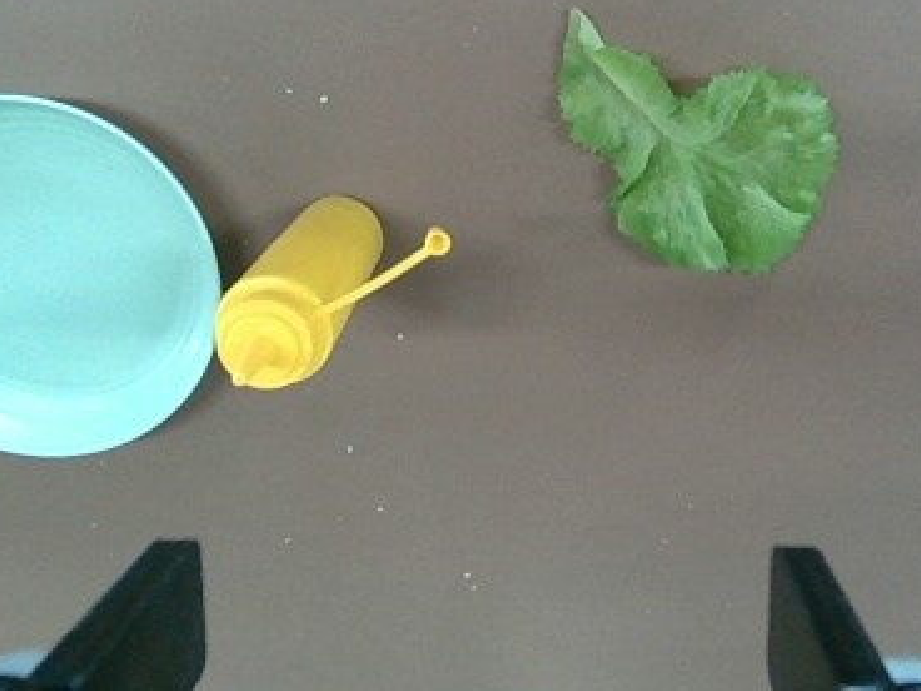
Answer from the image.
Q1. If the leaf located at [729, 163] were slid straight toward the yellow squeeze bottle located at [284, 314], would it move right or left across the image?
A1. Left.

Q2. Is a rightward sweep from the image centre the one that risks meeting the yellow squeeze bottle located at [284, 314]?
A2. No.

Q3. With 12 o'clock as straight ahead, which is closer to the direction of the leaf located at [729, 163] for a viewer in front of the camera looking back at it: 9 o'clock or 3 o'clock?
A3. 9 o'clock.

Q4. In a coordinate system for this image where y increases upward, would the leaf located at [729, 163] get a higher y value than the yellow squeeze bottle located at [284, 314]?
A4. Yes.

